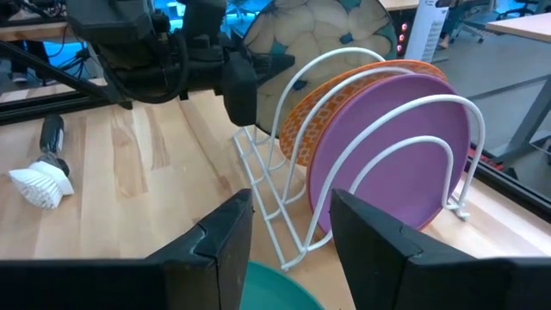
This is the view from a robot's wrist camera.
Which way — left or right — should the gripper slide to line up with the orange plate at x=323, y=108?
Right
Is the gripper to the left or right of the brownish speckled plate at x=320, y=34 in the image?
Left
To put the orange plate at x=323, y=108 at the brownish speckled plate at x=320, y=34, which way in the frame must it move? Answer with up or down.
Up
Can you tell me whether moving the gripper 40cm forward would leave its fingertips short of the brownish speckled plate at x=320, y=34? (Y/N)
N
